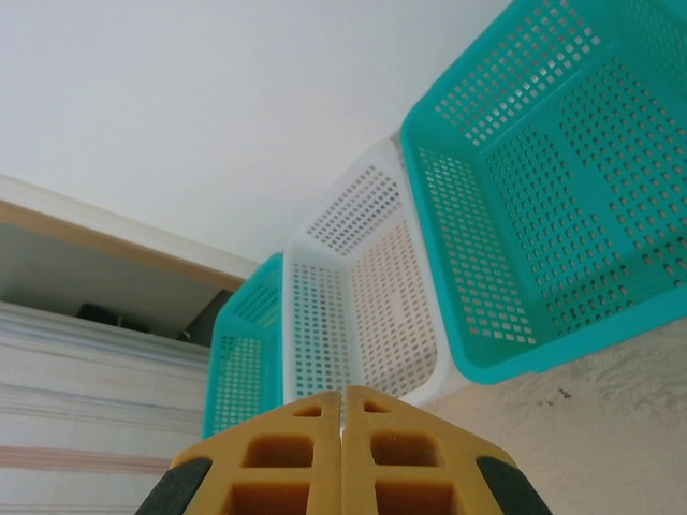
> Say whether pixel [73, 133] sits closer to the lens than pixel [67, 439] does. Yes or no?
Yes.
> I need the actual distance from pixel [73, 133] to pixel [454, 120], not the on-screen one. Measure in centimetres. Roughly is fine.
54 centimetres.
> Pick the farther one: pixel [224, 277] or pixel [557, 328].
Pixel [224, 277].
> distance from pixel [224, 277] to pixel [557, 328]? Measure in centimetres. Roughly is fine.
70 centimetres.
> Would you say pixel [454, 120] is behind pixel [98, 308], depth-wise, from the camera's view? Yes or no?
No.
> I want to know how far pixel [96, 363] is from the camera. Measure in centimetres. Roughly is fine.
89 centimetres.
